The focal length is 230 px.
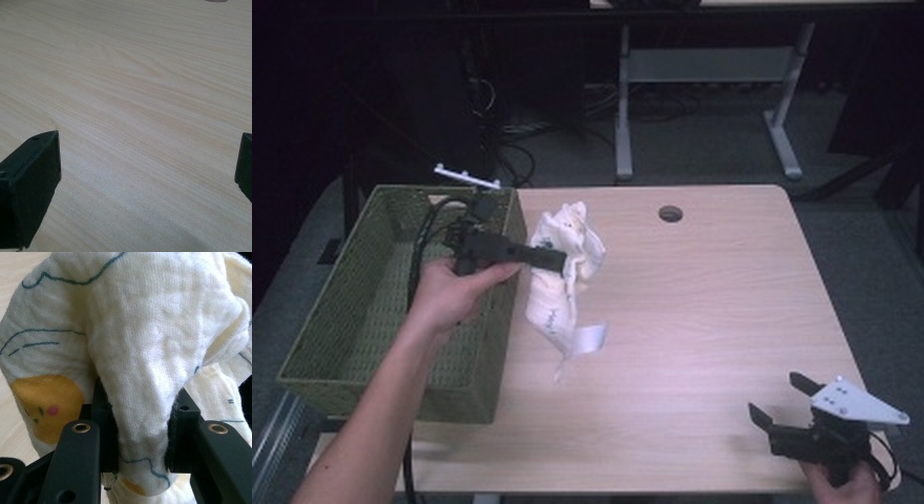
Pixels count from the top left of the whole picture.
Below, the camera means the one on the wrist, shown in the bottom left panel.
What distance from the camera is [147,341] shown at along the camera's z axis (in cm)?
7.3

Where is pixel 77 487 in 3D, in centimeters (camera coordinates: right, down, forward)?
(-1.1, 2.4, 4.8)

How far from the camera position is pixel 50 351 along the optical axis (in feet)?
0.283

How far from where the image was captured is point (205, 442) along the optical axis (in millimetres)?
67

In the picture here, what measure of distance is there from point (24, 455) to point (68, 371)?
22.5 cm

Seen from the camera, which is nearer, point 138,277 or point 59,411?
point 138,277

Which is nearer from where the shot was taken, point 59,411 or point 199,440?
point 199,440

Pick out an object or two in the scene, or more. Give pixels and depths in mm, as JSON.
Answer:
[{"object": "cloth", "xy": [145, 351], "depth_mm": 73}]

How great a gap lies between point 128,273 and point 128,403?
4.1 centimetres

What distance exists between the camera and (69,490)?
47 millimetres

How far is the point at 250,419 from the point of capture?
1492mm

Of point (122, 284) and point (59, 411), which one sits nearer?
point (122, 284)

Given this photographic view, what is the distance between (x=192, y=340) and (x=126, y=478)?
2.14 inches

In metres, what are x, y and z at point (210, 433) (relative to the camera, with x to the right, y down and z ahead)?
(0.026, 0.017, 0.071)

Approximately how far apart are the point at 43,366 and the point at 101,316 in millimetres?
33

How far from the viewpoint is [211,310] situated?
0.079m

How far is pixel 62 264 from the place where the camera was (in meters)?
0.074

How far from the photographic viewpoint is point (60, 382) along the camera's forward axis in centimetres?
9.3
